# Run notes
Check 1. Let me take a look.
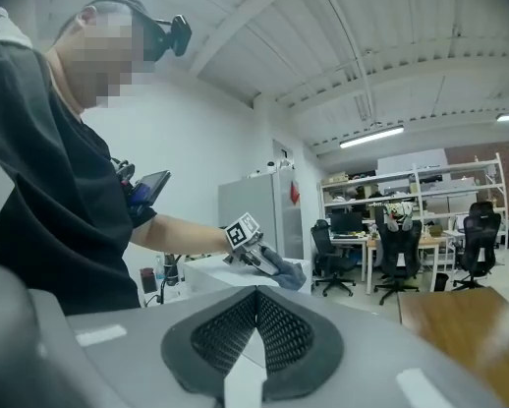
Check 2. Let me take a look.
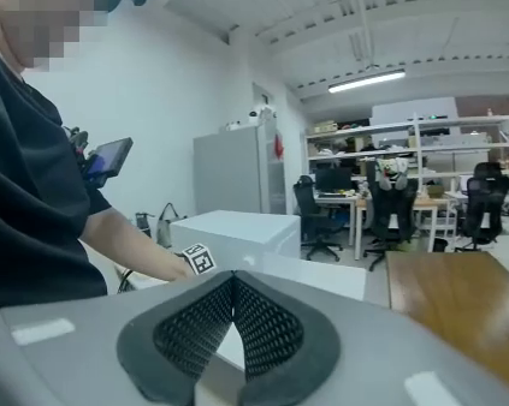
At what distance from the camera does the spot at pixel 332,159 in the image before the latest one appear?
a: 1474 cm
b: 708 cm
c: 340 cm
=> c
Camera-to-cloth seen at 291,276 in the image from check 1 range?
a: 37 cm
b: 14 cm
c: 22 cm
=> a
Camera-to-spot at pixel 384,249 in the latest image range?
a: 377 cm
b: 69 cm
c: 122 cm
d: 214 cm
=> d
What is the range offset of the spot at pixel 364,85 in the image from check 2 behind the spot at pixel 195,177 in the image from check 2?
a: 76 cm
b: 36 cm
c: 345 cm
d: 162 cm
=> d
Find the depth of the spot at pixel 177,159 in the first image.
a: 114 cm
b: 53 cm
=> a
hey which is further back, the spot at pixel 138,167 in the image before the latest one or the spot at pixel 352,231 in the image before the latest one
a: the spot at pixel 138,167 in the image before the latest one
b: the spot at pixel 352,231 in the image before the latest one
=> b
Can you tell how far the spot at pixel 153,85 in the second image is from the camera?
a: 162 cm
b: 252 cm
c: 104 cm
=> c
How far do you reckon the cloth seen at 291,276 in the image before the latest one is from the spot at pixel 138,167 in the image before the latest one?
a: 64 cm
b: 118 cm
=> b
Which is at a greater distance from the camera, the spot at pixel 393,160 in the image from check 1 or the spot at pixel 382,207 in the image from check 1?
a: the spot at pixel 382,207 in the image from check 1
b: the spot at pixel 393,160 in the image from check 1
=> b
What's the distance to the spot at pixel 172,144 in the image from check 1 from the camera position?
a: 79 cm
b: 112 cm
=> b
